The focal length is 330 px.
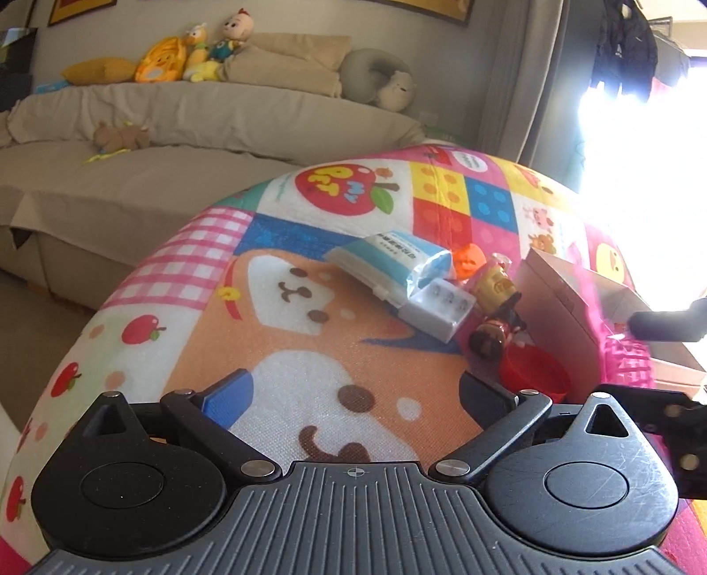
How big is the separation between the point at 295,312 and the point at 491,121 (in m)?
1.036

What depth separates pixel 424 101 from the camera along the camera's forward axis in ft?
3.977

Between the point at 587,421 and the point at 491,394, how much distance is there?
0.148 ft

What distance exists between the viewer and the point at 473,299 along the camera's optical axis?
30.1 cm

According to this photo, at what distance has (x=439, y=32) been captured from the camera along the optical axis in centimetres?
105.5

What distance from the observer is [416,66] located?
113.9 cm

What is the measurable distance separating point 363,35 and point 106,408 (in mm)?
1501

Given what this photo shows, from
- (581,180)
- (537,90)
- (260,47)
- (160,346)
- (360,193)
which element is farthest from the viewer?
(581,180)

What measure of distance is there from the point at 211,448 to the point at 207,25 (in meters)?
1.678

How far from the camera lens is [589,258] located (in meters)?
0.537

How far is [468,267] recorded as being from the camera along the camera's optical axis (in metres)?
0.352

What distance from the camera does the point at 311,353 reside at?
0.211 m

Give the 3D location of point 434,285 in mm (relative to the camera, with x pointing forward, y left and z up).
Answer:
(310, -76, 6)

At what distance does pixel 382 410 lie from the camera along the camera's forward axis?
183 millimetres

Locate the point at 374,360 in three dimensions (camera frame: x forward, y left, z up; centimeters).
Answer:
(22.1, -1.4, -4.6)

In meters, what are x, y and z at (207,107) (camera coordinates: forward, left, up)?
(1.027, 0.558, 0.702)

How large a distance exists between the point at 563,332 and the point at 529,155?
774 millimetres

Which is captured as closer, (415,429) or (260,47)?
(415,429)

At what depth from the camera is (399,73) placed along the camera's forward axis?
109.7 centimetres

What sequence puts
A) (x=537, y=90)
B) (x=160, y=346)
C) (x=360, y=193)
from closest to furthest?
(x=160, y=346)
(x=360, y=193)
(x=537, y=90)

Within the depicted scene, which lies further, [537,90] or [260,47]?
[260,47]

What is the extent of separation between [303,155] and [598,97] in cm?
200.0
